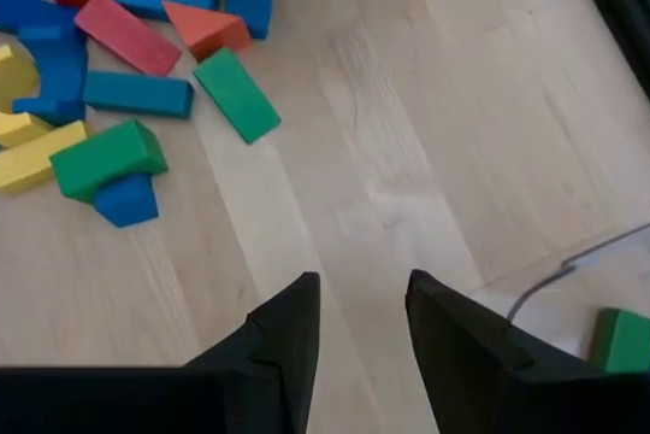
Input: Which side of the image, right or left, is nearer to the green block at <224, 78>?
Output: left
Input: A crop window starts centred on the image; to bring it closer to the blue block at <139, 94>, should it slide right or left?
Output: left
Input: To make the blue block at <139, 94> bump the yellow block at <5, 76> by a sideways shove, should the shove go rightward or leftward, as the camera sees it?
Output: leftward
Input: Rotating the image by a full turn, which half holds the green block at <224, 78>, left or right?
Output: left
